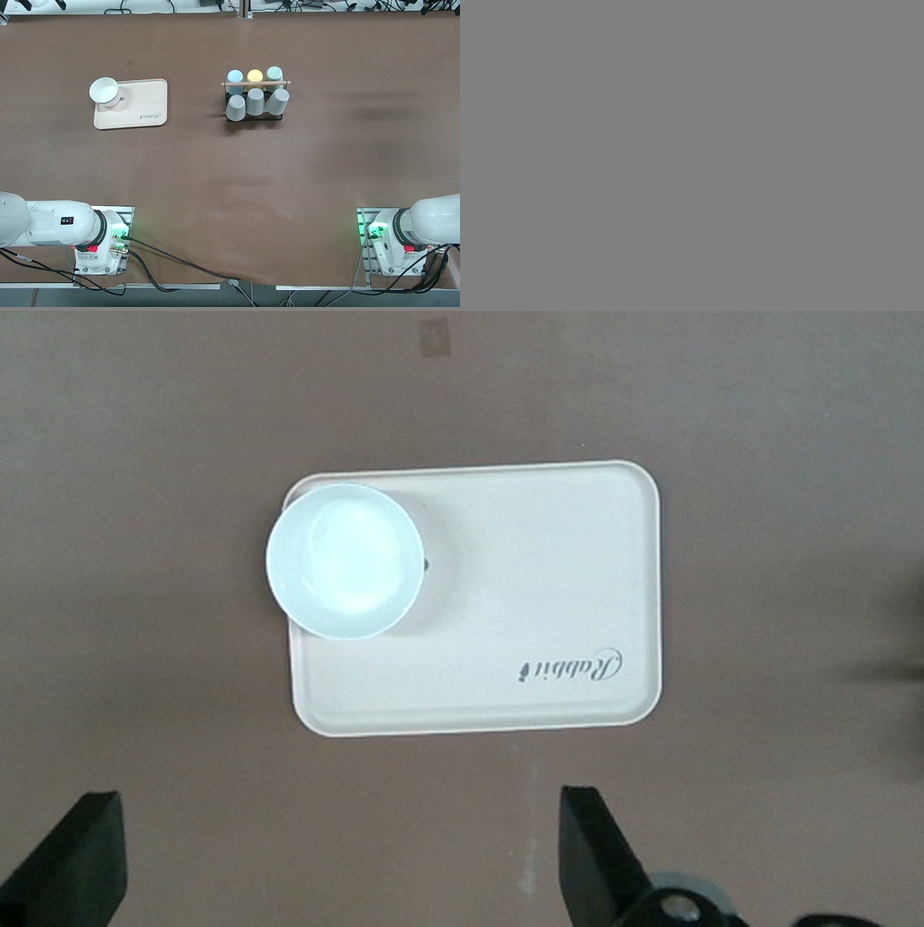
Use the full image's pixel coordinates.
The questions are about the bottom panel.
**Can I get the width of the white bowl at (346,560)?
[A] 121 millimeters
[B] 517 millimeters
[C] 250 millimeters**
A

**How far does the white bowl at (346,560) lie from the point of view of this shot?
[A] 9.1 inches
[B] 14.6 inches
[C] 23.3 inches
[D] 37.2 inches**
C

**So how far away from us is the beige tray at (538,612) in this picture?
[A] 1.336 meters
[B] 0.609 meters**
B

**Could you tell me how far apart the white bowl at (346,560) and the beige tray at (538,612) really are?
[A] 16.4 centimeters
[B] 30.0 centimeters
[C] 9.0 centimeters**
A

